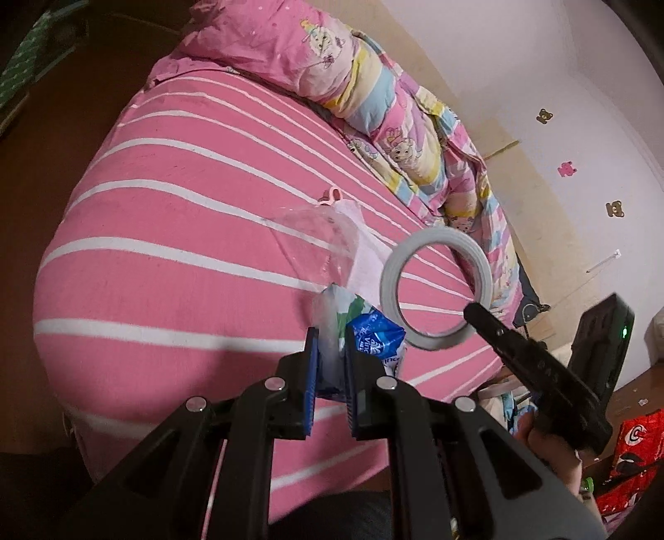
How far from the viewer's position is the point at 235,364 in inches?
6.96

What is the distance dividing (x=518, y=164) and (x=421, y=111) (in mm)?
1638

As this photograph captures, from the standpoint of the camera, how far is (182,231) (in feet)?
0.620

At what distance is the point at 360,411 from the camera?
0.222 ft

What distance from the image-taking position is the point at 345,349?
109 mm

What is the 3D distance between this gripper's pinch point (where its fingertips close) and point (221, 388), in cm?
9.8

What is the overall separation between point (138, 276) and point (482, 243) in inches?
38.45

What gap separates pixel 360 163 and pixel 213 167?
0.421 meters

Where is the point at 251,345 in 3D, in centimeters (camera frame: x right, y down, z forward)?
(-6.3, 6.0, 19.4)

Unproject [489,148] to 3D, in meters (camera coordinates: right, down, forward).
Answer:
(1.412, -1.079, 1.751)

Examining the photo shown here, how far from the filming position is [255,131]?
31.9 cm

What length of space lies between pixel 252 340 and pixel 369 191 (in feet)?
1.440

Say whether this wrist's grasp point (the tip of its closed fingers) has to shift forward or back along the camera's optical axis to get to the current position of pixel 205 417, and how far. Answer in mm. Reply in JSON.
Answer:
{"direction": "back", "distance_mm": 74}

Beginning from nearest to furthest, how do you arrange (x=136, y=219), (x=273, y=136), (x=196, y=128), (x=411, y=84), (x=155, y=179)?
(x=136, y=219), (x=155, y=179), (x=196, y=128), (x=273, y=136), (x=411, y=84)

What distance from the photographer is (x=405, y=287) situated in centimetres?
46.7

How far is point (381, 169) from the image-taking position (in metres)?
0.613

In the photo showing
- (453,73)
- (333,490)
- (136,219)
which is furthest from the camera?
(453,73)

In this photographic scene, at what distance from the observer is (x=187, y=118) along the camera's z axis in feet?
0.781

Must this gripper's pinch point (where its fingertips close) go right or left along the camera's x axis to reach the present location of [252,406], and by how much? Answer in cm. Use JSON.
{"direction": "left", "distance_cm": 2.2}

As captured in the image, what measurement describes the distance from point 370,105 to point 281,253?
0.460 metres

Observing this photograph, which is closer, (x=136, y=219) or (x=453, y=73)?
(x=136, y=219)

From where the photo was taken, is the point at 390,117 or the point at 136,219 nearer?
the point at 136,219

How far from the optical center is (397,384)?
0.075 meters

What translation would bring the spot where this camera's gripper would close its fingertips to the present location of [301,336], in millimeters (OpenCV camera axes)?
(-26, 27, 106)

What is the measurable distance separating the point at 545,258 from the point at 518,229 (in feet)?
1.044

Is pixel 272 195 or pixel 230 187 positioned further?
pixel 272 195

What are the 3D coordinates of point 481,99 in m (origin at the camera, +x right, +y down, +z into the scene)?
(1.308, -1.477, 1.534)
